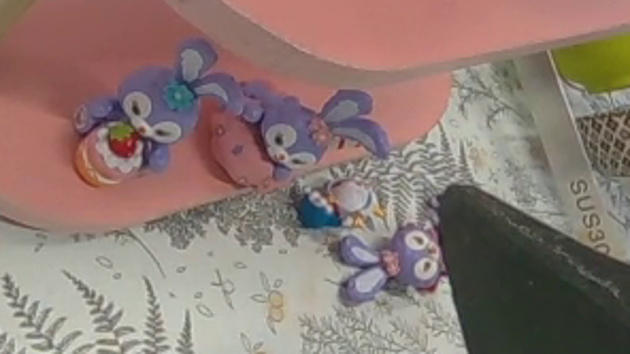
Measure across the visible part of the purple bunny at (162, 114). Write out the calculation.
Physical size ≈ 3.4 cm
Edges: (135, 73), (178, 139)
Apparent size = √((178 - 135)² + (139 - 73)²) = 79 px
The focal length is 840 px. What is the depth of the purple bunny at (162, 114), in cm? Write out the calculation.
Depth = focal length × physical size / apparent size = 840 × 3.4 / 79 = 36.2 cm
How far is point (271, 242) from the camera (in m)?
0.463
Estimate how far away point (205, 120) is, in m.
0.424
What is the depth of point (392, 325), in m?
0.491
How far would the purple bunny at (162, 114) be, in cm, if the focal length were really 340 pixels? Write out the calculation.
Depth = focal length × physical size / apparent size = 340 × 3.4 / 79 = 14.6 cm
